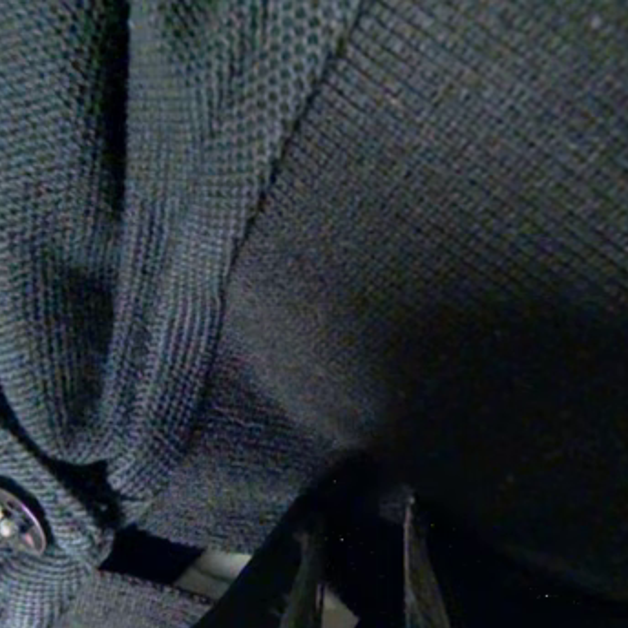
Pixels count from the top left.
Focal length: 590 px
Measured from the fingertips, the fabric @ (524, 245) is 0.054 meters away.
